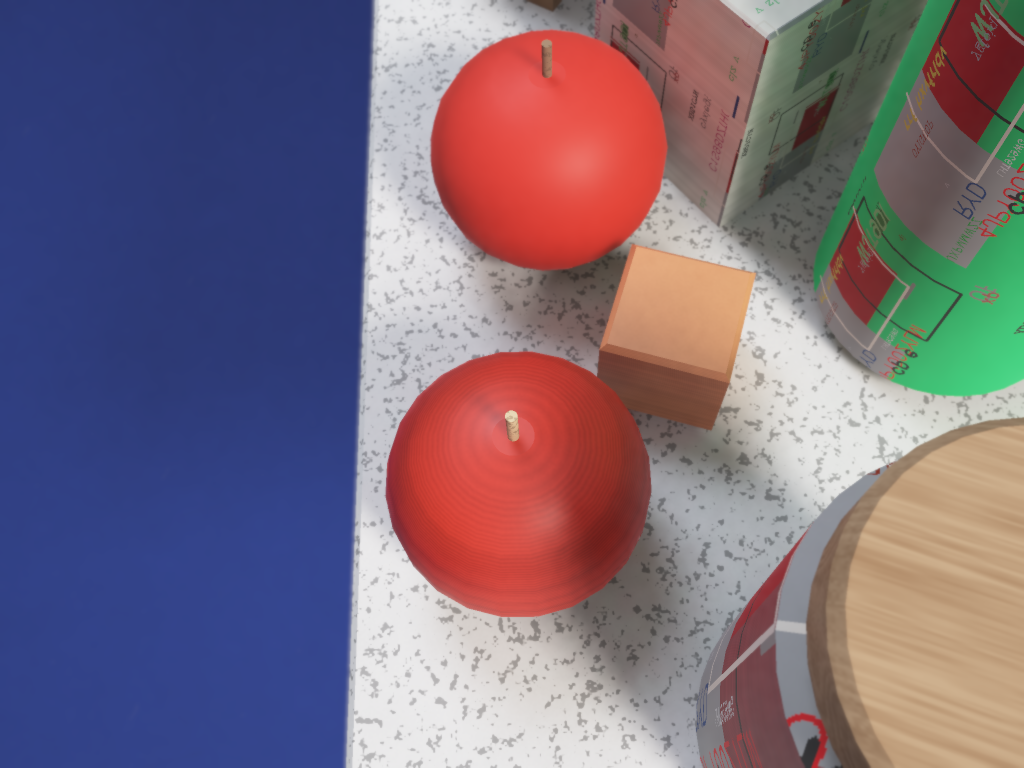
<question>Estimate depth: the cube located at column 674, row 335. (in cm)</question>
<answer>23.4</answer>
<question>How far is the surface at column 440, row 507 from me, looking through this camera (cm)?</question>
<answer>19.7</answer>
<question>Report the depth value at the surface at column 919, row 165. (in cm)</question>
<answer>19.8</answer>
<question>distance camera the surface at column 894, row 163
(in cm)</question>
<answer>20.7</answer>
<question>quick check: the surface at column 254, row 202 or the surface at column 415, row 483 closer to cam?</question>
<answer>surface at column 415, row 483</answer>
